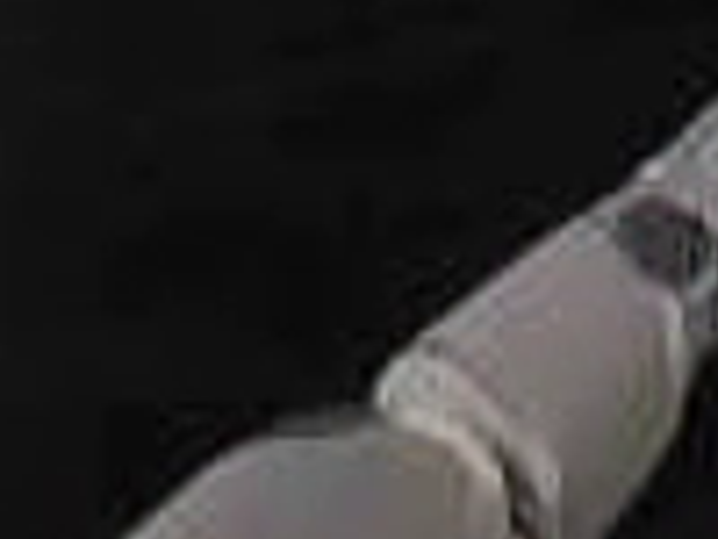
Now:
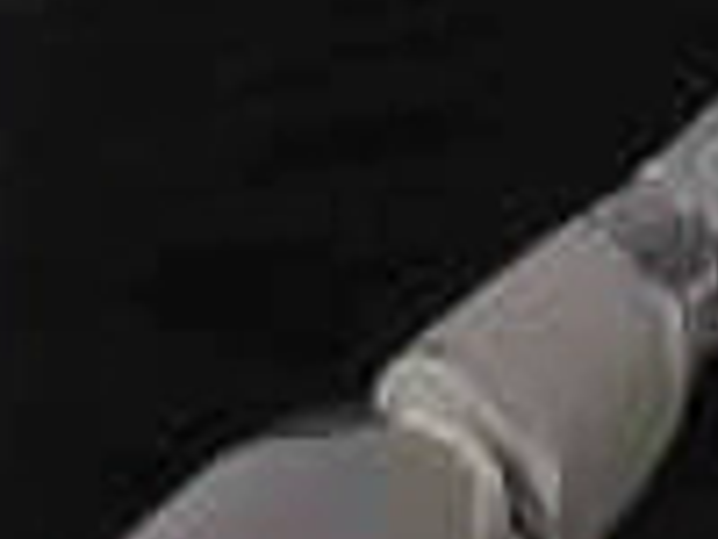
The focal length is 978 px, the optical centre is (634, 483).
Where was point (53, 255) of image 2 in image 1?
[53, 229]
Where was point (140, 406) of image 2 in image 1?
[138, 376]
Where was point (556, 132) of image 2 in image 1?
[547, 106]
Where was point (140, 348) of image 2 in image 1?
[138, 319]
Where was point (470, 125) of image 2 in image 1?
[463, 99]
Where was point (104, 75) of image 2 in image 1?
[102, 53]
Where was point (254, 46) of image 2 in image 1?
[251, 23]
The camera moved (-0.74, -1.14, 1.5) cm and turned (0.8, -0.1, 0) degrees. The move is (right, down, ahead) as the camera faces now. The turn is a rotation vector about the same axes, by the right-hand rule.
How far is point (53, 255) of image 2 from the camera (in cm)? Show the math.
Match in image 1: (53, 229)
Lens distortion: too large to triangulate
Estimated depth ≈ 91.1 cm
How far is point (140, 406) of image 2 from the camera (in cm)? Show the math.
Match in image 1: (138, 376)
Lens distortion: too large to triangulate
Estimated depth ≈ 82.7 cm
